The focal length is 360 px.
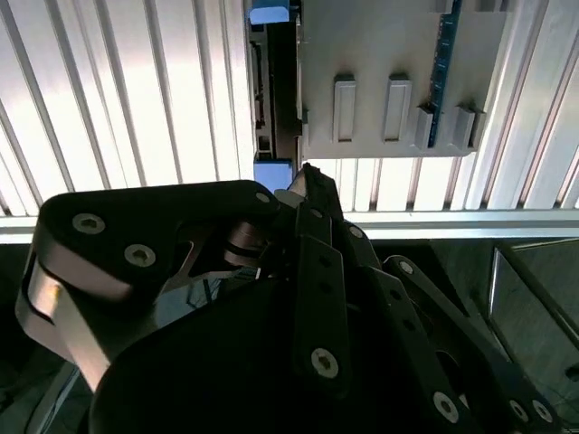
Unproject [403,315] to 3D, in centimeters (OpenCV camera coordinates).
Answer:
(2.8, 2.4, 8.7)

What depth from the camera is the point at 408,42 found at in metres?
0.294

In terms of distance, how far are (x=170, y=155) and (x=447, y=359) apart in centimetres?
31.9

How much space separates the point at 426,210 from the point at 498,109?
0.117 meters

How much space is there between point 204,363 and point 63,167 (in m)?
0.376

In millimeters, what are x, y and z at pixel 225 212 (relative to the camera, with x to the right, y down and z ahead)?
(-17, -1, 99)

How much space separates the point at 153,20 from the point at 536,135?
0.363 metres

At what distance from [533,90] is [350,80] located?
168mm

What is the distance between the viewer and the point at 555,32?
29.3 centimetres

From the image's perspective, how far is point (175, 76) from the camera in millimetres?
316

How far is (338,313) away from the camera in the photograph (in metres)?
0.078

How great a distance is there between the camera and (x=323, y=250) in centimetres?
9.7

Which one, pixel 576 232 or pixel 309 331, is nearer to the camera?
pixel 309 331

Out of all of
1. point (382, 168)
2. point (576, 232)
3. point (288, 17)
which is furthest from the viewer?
point (576, 232)

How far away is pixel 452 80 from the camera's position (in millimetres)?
308

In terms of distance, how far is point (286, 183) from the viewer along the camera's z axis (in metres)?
0.194

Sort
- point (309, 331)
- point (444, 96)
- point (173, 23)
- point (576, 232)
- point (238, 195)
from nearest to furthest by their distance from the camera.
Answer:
point (309, 331)
point (238, 195)
point (173, 23)
point (444, 96)
point (576, 232)

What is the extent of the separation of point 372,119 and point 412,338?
0.275 meters

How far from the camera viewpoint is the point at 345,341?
0.072m

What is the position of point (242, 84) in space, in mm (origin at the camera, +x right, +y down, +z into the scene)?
(-41, -117, 320)

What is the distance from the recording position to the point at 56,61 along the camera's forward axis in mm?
309

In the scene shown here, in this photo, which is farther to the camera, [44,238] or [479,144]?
[479,144]

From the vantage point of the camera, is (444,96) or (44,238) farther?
(444,96)
